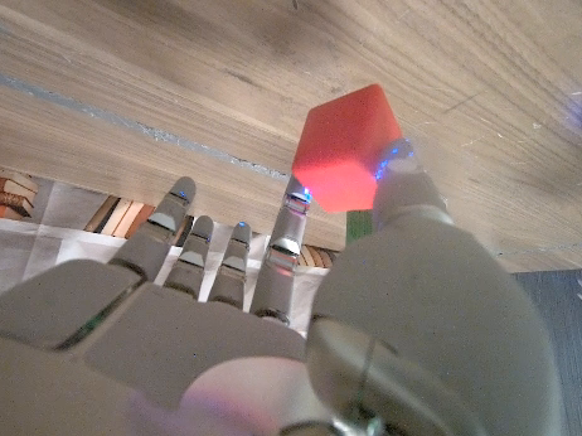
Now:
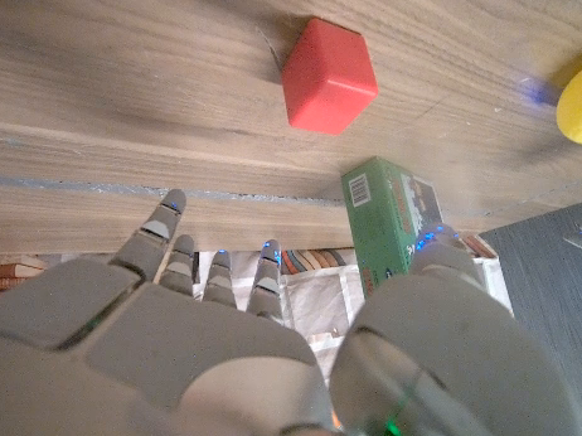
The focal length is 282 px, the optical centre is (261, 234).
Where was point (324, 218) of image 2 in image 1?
[325, 212]
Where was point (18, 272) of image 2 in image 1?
[7, 188]
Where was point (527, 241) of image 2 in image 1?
[536, 298]
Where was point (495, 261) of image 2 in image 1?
hidden
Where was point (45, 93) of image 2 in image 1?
out of view
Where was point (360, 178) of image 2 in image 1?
hidden
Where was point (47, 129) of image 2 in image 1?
[33, 18]
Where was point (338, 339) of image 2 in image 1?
hidden
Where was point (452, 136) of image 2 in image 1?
[479, 147]
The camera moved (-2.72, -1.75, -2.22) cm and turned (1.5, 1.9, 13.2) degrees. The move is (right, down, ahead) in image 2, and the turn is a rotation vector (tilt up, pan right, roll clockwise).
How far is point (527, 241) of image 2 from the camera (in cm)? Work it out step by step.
Same point in image 1: (536, 298)
Lens distortion: small
With the camera's turn undone = (536, 298) rotated by (-1.5, -1.9, -13.2) degrees = (527, 242)
Disparity in y = 242 - 241 = 1 px, too small to triangulate
Estimated depth ≈ 153.3 cm
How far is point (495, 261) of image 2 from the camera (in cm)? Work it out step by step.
Same point in image 1: hidden, so can't triangulate
Estimated depth ≈ 84.8 cm
